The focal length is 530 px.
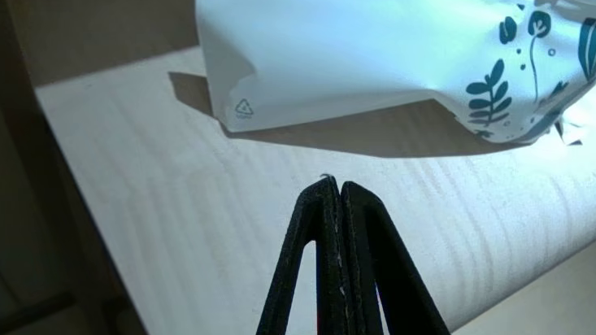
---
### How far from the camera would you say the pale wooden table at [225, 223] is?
I'd estimate 0.259 meters.

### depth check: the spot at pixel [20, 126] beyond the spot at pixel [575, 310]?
nope

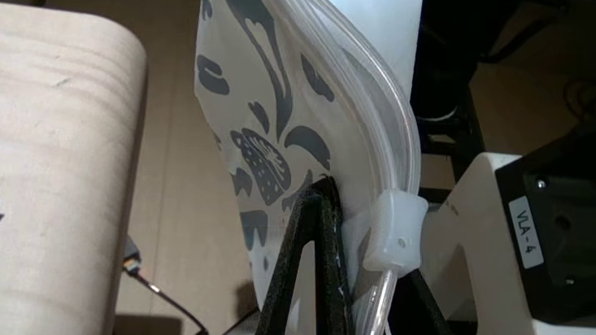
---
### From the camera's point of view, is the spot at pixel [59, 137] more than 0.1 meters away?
yep

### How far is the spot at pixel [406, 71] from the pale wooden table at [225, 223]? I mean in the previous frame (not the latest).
About 0.114 meters, straight-line.

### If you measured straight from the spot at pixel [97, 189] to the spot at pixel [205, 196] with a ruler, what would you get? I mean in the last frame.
Around 0.883 meters.

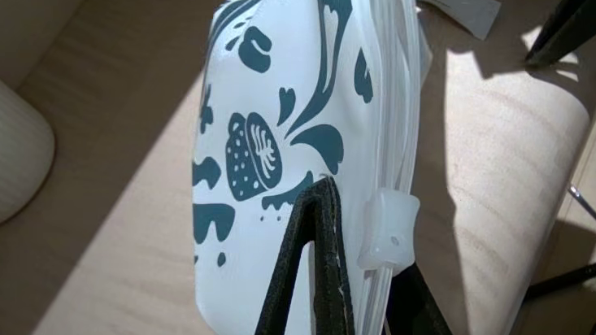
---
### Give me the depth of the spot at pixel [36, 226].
It's 0.316 meters away.

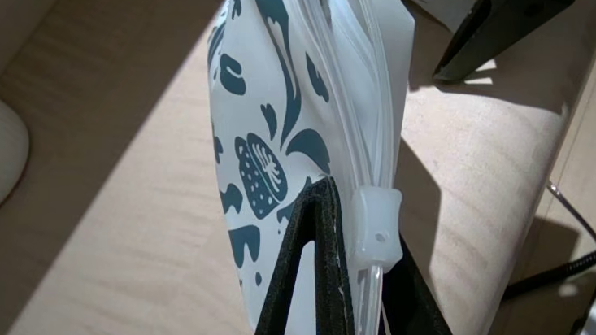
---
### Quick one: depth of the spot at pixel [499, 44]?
Around 0.244 meters.

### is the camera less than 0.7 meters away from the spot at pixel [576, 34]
yep

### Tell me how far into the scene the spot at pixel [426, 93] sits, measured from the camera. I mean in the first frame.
About 0.268 meters from the camera.

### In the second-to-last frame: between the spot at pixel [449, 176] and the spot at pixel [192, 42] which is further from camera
That's the spot at pixel [192, 42].

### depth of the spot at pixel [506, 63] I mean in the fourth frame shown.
The camera is 0.270 meters from the spot at pixel [506, 63].

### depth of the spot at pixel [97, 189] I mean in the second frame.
About 0.309 meters from the camera.

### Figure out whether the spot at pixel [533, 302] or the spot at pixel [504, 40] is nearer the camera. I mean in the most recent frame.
The spot at pixel [504, 40] is closer to the camera.

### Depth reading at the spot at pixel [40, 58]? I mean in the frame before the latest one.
0.403 meters from the camera.

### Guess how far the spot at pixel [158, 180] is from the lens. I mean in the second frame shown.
About 1.190 meters.

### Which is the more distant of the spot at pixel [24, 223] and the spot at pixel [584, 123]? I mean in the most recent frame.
The spot at pixel [584, 123] is more distant.

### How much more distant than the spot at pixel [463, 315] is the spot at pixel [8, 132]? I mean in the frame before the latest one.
About 0.083 meters.

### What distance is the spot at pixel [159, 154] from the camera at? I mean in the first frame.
It's roughly 0.271 meters from the lens.

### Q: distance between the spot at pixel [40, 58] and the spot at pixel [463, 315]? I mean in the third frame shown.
About 0.349 meters apart.

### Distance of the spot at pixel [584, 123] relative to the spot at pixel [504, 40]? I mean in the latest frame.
Best guess: 0.909 meters.

